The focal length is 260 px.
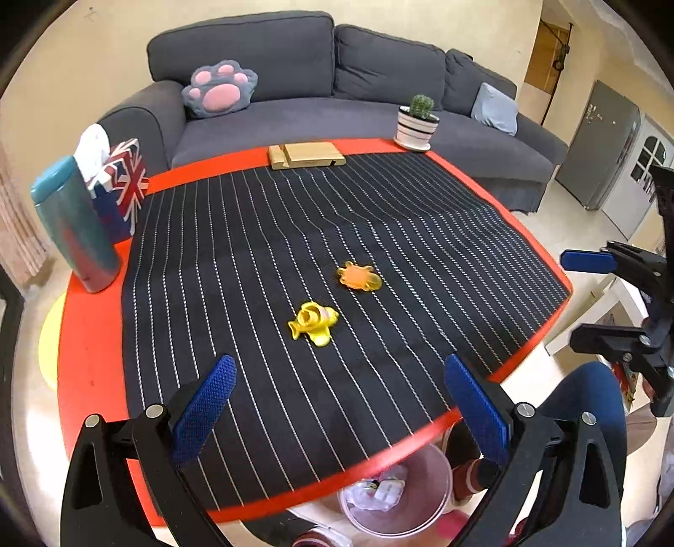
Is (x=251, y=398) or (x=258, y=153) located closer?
(x=251, y=398)

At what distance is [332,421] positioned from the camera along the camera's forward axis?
17.6cm

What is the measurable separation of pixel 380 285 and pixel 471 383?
17.4cm

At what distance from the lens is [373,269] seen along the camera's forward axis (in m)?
0.275

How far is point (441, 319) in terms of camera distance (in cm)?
24.6

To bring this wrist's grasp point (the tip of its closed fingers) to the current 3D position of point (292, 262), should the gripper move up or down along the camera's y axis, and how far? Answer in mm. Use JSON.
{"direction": "up", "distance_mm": 58}

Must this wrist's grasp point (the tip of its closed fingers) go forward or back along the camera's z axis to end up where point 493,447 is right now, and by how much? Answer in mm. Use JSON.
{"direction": "back", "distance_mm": 70}

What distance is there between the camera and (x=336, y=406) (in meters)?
0.183

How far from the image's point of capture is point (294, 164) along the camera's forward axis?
0.390 m

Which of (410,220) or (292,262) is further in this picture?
(410,220)

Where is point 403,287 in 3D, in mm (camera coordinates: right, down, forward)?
(67, 2, 266)

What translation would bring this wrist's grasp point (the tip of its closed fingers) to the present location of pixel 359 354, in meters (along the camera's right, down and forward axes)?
(0.017, 0.024, 0.083)

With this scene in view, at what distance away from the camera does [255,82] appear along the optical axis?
703 millimetres

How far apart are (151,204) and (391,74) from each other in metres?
1.179

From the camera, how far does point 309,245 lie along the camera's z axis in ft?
0.905

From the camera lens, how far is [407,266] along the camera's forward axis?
0.938ft

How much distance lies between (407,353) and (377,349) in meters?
0.028

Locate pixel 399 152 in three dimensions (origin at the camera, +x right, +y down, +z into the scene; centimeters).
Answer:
(13.0, -28.7, 49.9)

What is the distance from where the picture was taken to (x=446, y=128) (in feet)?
2.742

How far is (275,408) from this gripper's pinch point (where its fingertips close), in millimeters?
90

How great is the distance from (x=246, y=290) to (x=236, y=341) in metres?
0.053

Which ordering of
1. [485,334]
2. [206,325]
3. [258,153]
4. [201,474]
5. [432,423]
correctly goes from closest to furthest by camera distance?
[201,474], [432,423], [206,325], [485,334], [258,153]

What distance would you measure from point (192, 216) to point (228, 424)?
0.871 feet

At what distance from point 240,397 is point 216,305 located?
9.1cm

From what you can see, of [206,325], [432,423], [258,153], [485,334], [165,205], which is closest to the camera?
[432,423]

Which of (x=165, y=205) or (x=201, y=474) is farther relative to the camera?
(x=165, y=205)

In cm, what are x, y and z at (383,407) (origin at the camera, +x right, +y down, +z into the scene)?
(3.4, 9.6, 18.6)
